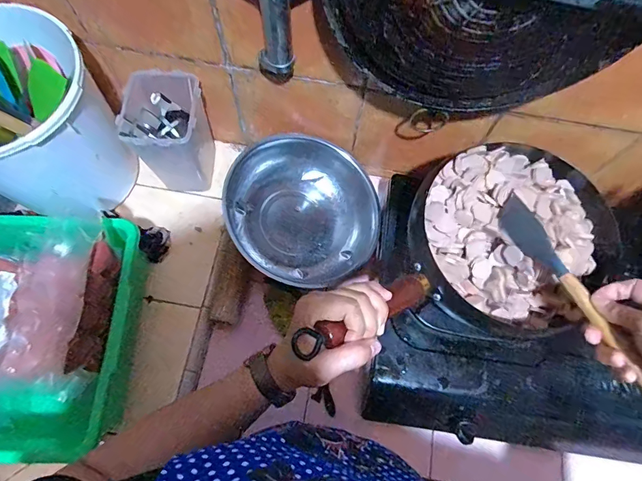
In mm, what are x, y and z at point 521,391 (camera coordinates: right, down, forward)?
(279, 210, 535)

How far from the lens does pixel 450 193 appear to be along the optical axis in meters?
0.508

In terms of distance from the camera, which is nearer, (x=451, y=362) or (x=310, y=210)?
(x=451, y=362)

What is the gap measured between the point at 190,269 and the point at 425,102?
1.534 feet

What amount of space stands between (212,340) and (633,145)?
722mm

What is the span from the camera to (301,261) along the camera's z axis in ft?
2.233

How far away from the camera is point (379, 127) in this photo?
0.634m

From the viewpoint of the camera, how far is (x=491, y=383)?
1.747 feet

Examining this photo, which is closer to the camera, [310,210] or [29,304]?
[29,304]

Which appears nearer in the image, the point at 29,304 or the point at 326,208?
the point at 29,304

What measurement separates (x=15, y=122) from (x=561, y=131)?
87.8cm

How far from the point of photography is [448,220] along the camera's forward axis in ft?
1.623

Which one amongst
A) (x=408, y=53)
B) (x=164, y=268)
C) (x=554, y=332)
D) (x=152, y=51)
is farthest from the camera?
(x=164, y=268)

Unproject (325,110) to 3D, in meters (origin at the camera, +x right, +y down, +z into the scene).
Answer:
(0.007, -0.211, 0.618)

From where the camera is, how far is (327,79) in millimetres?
550

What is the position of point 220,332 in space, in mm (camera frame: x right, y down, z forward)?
(-173, 159, 657)

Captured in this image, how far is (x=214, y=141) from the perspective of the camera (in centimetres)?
75.7

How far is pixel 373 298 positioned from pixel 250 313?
14.68 inches

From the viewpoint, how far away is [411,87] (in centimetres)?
47.5

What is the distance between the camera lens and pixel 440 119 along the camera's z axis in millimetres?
529

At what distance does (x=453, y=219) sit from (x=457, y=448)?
0.368 meters

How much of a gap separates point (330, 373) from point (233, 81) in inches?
18.45

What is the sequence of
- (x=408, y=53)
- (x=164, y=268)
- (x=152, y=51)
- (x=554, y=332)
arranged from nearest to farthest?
(x=408, y=53) → (x=554, y=332) → (x=152, y=51) → (x=164, y=268)
